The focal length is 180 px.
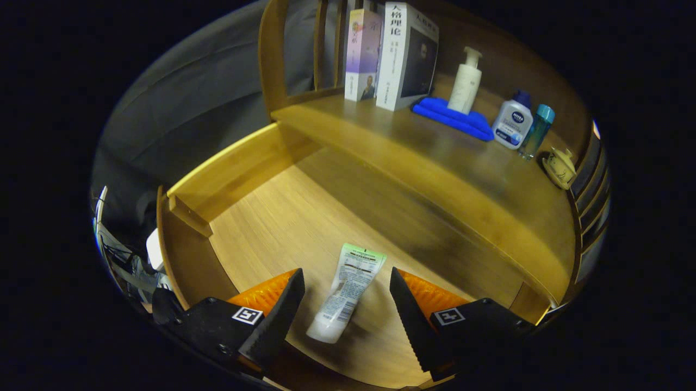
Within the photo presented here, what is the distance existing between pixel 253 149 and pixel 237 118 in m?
0.60

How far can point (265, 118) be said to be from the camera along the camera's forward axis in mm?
647

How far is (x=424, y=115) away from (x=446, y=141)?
0.264 ft

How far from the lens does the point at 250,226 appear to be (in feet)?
0.75

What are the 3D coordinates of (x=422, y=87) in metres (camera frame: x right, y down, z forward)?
(0.128, -0.242, 0.241)

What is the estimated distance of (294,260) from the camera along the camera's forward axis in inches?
8.03

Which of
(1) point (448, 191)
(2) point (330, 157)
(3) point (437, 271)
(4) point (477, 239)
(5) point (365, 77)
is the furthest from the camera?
(2) point (330, 157)

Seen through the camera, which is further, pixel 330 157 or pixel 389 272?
pixel 330 157

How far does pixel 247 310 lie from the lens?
63 mm

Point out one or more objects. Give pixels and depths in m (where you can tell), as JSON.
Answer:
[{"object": "cream pump bottle", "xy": [466, 84]}, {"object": "white tube", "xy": [348, 293]}, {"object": "blue cloth", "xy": [451, 119], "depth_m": 0.212}, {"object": "honey-brown wooden drawer", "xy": [261, 217], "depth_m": 0.241}]

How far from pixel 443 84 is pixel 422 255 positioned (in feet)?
1.35

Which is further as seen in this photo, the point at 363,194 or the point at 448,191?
the point at 363,194

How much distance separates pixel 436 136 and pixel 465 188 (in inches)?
3.98

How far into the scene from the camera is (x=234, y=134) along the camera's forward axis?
623 mm

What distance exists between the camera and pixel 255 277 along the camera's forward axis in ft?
0.60

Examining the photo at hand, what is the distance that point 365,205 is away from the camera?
267 millimetres

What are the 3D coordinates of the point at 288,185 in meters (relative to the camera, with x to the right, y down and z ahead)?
(-0.107, -0.033, 0.285)

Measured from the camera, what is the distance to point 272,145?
250mm
